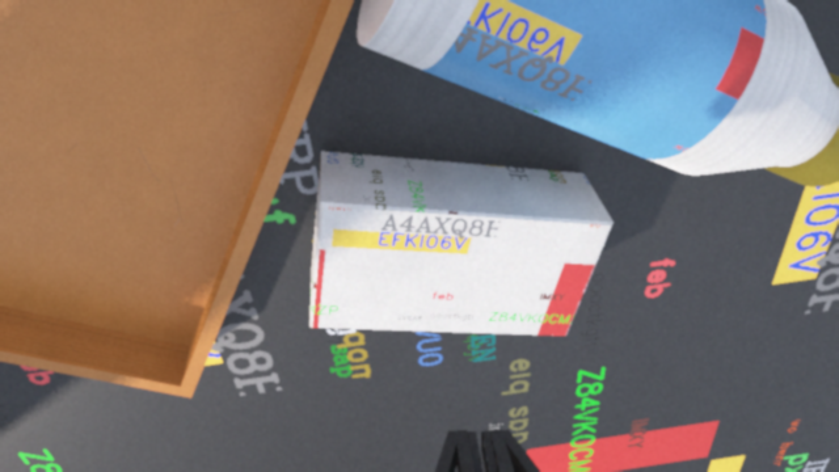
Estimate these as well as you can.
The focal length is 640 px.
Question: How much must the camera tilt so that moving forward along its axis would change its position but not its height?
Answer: 52 degrees

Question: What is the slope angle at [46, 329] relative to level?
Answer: 90 degrees

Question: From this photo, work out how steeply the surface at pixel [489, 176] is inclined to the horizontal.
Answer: 90 degrees

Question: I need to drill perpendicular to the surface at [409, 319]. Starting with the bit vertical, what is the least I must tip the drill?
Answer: 0 degrees

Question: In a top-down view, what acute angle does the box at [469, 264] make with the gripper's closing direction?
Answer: 9 degrees

